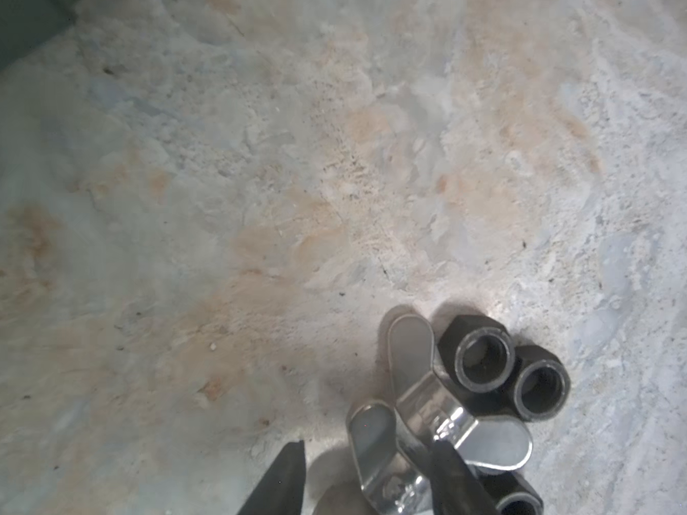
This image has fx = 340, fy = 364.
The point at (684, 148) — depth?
4.6 in
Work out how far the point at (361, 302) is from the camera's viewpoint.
4.4 in
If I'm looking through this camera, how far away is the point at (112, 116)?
3.9 in
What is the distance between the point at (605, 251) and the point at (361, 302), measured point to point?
3.6 in
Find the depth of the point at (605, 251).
4.6 in
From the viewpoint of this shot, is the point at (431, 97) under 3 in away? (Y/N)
N
